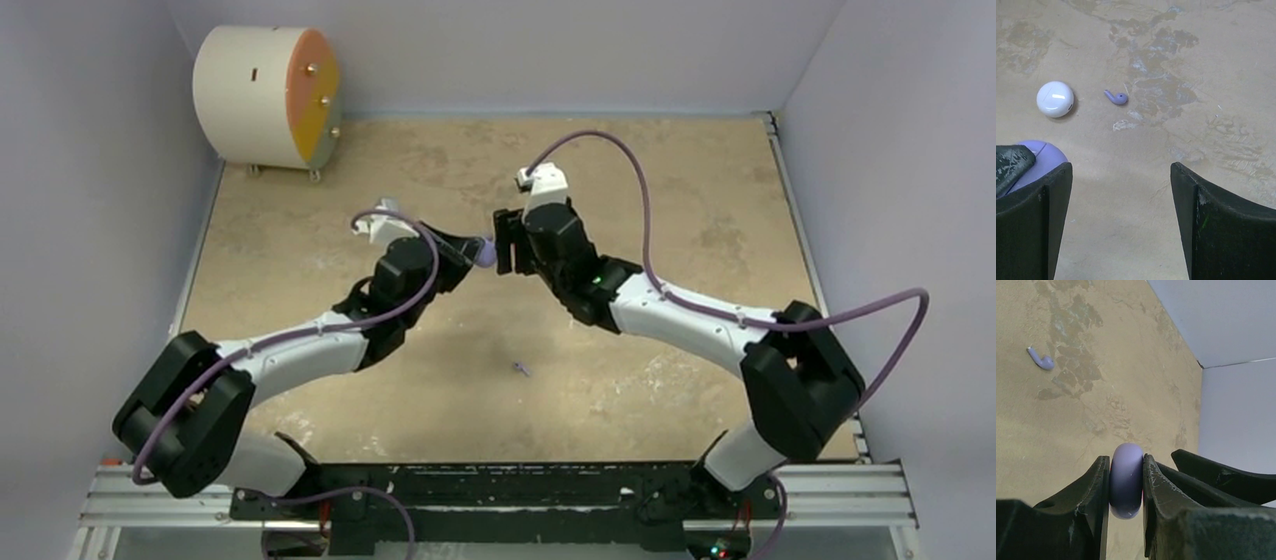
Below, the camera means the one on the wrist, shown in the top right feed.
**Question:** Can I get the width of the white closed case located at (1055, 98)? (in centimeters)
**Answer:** about 4.9 cm

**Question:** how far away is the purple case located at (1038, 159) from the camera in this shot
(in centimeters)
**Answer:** about 14.4 cm

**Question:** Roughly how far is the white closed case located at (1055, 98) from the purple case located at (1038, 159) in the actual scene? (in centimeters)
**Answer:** about 17.1 cm

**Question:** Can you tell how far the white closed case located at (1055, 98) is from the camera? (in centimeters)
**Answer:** about 29.7 cm

